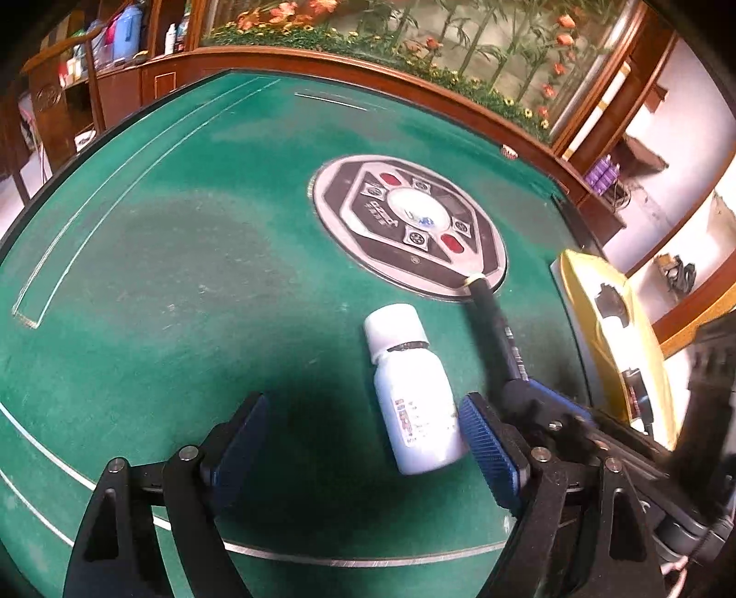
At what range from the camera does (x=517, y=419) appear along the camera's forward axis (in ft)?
0.429

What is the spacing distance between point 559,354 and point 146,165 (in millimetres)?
426

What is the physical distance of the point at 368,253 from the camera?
19.5 cm

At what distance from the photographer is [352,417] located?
135 millimetres

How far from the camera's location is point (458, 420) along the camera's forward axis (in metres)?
0.117

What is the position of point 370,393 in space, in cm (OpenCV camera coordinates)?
(0.4, 4.0, 14.4)

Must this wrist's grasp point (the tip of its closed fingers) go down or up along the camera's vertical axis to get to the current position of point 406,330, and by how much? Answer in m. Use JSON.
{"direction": "up", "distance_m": 0.029}

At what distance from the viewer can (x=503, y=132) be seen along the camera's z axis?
962mm

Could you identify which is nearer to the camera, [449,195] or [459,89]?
[449,195]

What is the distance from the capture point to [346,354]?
0.151m

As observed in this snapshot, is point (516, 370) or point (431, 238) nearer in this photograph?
point (516, 370)

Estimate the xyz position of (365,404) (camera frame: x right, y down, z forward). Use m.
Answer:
(0.001, 0.045, 0.140)

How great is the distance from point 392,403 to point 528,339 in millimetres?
148

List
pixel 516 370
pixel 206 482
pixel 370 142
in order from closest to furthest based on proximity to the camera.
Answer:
pixel 206 482 < pixel 516 370 < pixel 370 142

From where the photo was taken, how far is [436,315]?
18.4 cm

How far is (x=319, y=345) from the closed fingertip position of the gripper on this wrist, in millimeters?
36

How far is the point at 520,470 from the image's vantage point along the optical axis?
0.207 feet

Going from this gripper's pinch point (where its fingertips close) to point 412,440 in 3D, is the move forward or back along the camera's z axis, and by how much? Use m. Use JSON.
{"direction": "back", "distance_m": 0.019}

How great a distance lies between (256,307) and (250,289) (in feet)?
0.043

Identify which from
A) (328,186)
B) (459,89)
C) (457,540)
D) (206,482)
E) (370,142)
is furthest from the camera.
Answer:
(459,89)

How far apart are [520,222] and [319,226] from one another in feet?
0.879

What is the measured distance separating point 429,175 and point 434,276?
162 mm

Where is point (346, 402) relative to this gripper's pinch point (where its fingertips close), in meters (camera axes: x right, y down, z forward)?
(-0.009, 0.008, 0.007)

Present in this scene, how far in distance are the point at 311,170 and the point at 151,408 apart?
22.7 centimetres

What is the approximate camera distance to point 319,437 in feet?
0.411

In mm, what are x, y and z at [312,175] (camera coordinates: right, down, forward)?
(-46, -127, 227)
